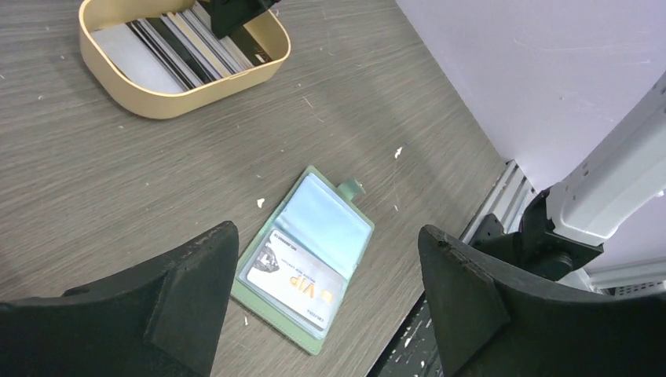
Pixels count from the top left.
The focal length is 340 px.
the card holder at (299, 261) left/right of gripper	left
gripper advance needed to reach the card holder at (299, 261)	71 mm
